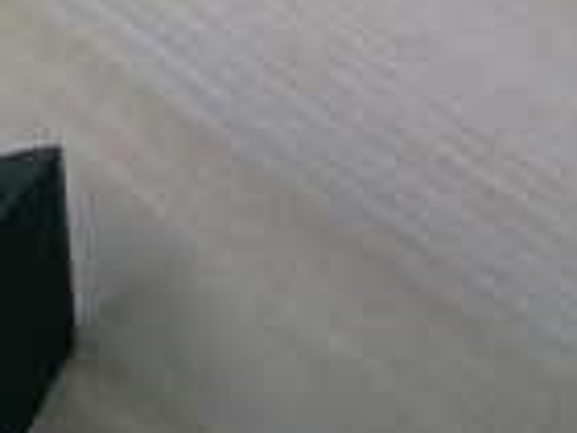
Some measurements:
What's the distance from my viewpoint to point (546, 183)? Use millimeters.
Looks like 109 mm.
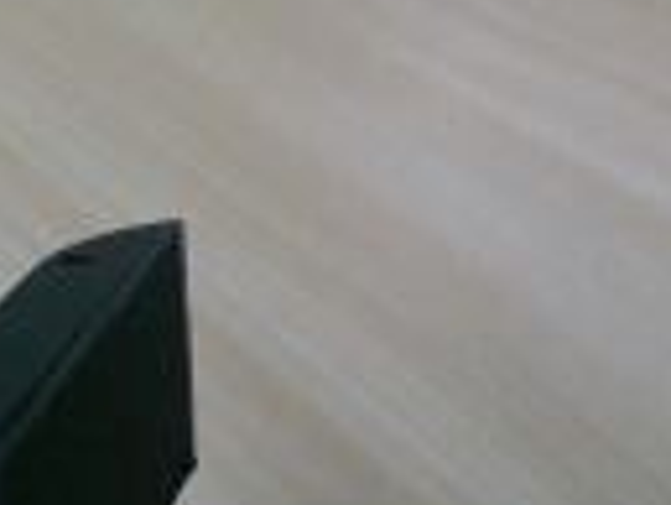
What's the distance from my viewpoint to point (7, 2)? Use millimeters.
Looks like 206 mm.
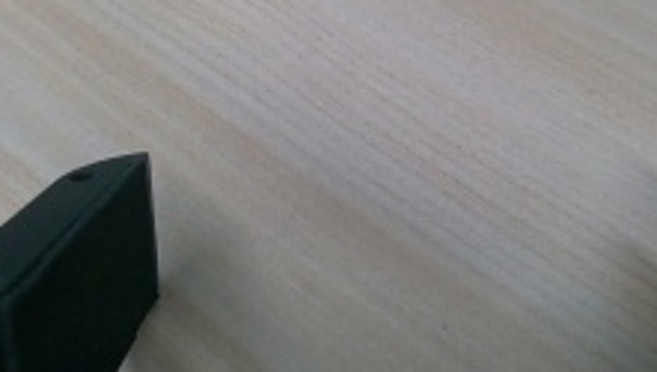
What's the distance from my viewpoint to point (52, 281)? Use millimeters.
Looks like 62 mm.
